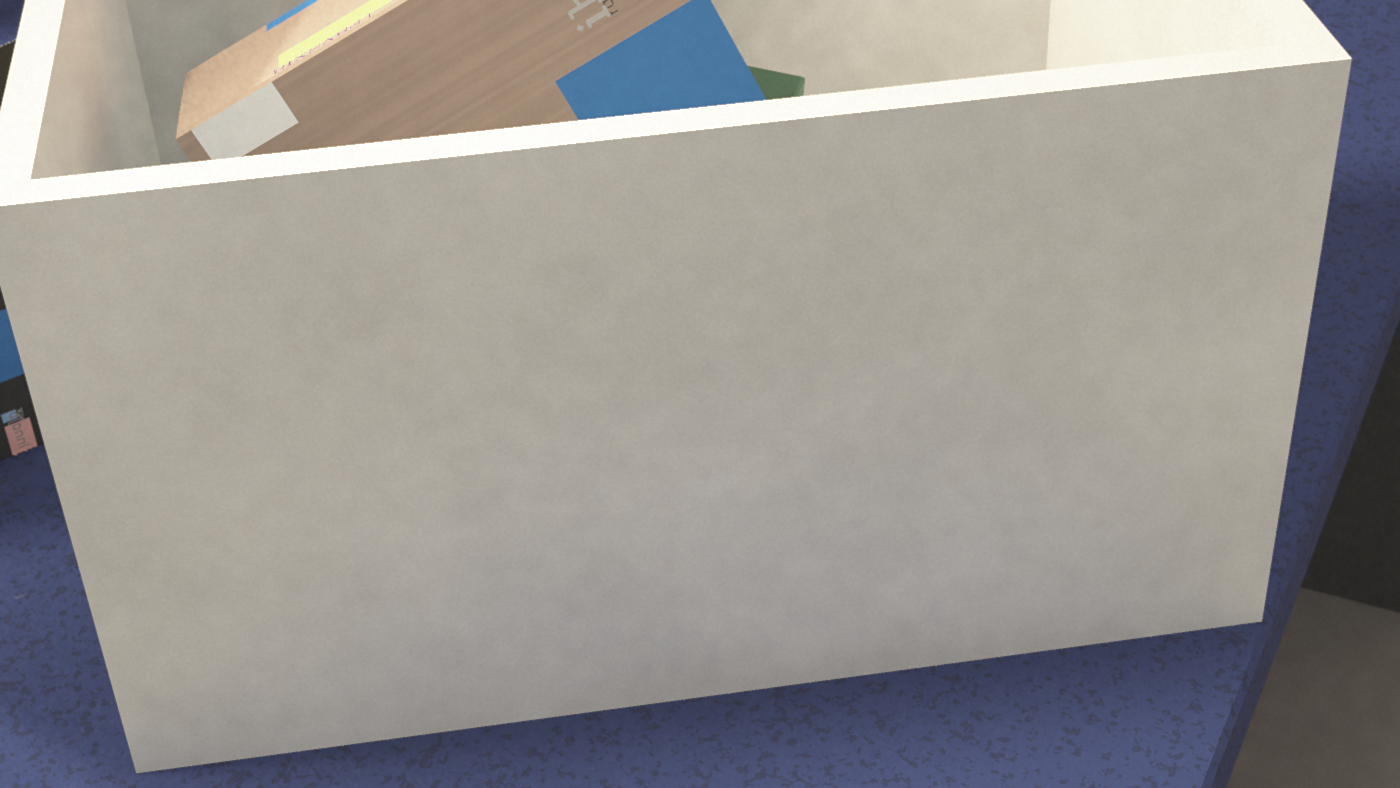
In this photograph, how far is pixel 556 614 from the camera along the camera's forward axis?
54.2 cm

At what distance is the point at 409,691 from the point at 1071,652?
0.575 feet

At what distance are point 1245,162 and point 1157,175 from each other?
21 millimetres

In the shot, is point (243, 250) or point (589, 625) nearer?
point (243, 250)

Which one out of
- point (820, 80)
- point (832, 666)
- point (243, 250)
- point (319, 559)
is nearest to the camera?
point (243, 250)

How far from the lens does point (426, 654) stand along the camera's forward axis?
544 mm

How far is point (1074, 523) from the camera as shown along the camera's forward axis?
0.55 meters

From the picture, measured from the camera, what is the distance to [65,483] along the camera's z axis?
19.52 inches

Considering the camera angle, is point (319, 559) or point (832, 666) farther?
point (832, 666)

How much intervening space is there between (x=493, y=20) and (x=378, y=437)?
110 millimetres

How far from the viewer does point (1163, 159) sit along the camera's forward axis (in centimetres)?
48.9

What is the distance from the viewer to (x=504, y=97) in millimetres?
541

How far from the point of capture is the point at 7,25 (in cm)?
89.8

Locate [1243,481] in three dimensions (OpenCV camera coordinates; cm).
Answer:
(13.9, 2.2, 55.1)

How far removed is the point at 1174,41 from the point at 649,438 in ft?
0.59

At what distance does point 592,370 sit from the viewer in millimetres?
499

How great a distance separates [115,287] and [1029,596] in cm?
24.6

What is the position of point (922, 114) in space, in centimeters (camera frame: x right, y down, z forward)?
(4.9, -6.1, 47.2)

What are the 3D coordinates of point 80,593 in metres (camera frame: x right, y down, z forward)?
(-0.175, 0.056, 0.609)

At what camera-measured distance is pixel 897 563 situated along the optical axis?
549 mm

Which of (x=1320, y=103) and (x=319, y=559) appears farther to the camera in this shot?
(x=319, y=559)

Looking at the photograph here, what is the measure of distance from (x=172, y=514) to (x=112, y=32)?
0.537 feet

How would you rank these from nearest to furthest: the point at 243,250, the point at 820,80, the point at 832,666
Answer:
the point at 243,250
the point at 832,666
the point at 820,80
